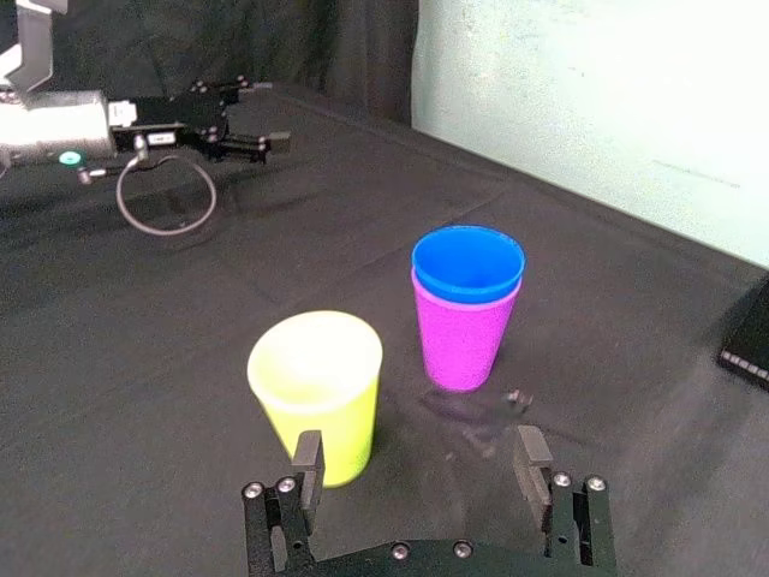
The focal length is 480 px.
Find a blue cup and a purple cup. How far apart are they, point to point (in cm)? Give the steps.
Blue cup: pixel (469, 265), depth: about 30.4 cm
Purple cup: pixel (460, 333), depth: about 26.9 cm
Gap in the image plane: about 4.3 cm
Depth gap = 30.4 - 26.9 = 3.5 cm
Distance = sqrt(gap in the image plane^2 + depth gap^2) = sqrt(4.3^2 + 3.5^2) = 5.5 cm
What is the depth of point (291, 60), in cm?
87.3
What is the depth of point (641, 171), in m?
0.71
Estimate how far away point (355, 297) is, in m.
0.39
